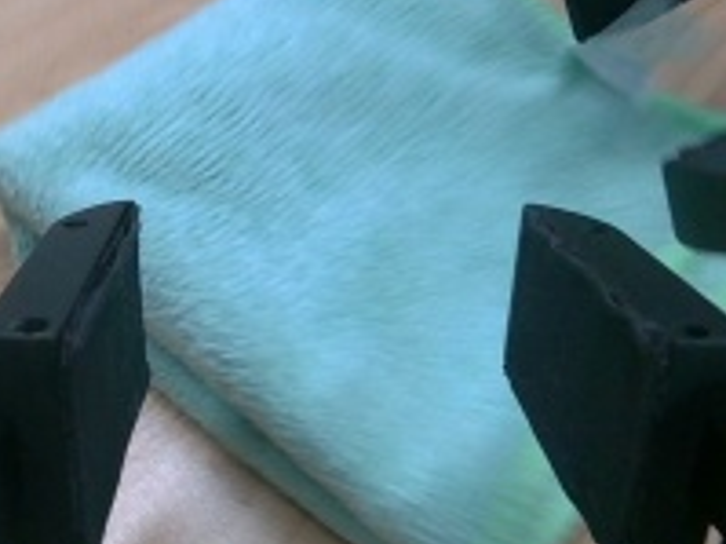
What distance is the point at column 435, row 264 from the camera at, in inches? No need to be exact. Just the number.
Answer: 6
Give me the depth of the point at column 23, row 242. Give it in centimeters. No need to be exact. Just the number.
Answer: 15
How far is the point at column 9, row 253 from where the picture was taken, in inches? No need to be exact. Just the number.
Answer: 6
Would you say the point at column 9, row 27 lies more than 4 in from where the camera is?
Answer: Yes.
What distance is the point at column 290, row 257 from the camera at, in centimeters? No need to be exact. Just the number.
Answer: 15
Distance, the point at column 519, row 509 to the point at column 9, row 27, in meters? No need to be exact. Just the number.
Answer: 0.17
